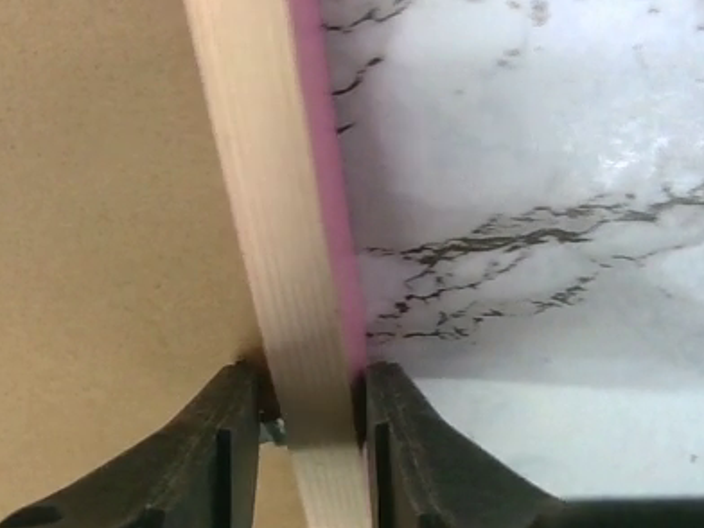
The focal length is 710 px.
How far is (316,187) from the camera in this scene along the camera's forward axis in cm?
11.9

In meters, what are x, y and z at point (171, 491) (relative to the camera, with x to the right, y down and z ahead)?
(-0.021, 0.026, 0.080)

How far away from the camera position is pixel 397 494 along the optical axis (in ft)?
0.280

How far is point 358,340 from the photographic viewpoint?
143 mm

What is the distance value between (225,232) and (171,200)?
0.040 feet

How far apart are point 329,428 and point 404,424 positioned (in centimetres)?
3.9

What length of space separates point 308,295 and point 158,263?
3.6cm

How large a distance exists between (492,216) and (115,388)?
0.308ft

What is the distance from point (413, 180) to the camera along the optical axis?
0.432ft

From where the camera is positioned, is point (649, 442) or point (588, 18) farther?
point (649, 442)

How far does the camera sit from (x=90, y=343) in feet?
0.513

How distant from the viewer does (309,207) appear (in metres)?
0.121

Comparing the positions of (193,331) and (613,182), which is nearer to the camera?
(613,182)

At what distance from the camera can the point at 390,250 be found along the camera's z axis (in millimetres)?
140

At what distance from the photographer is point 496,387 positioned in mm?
152

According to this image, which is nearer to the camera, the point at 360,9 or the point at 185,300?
the point at 360,9

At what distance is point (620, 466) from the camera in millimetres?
157

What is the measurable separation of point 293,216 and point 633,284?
0.066 m

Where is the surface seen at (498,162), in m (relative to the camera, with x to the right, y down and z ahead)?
(0.026, -0.018, 0.127)

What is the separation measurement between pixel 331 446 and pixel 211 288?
4.0cm

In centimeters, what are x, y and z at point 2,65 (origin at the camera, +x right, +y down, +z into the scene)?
(-6.4, -3.7, 12.9)
